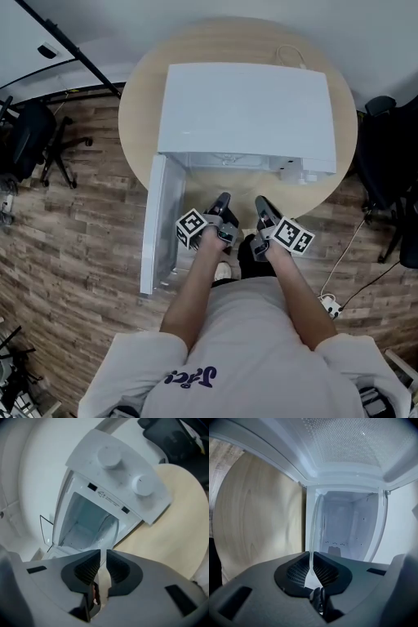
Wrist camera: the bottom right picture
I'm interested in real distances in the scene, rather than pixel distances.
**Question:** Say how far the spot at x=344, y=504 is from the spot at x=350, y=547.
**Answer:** 0.267 meters

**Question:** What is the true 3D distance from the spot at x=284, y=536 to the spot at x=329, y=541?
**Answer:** 0.354 meters

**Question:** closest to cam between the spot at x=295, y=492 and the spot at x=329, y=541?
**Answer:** the spot at x=295, y=492

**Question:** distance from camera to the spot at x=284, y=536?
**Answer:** 0.135 meters

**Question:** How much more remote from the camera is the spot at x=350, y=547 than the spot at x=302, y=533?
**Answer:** 0.110 meters

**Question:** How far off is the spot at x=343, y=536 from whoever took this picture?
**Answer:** 0.399 meters

